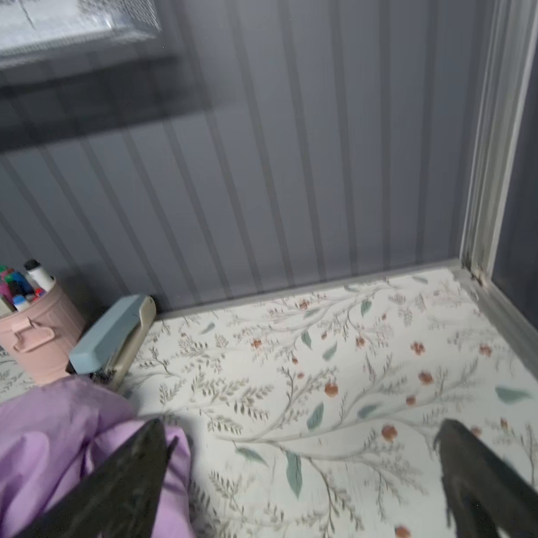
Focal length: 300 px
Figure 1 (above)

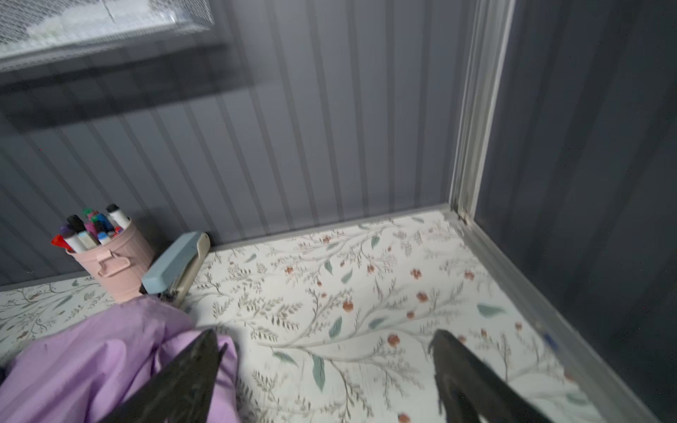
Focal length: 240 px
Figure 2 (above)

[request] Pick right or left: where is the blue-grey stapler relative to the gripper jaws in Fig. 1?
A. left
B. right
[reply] A
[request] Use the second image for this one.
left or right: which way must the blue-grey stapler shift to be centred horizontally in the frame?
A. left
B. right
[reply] B
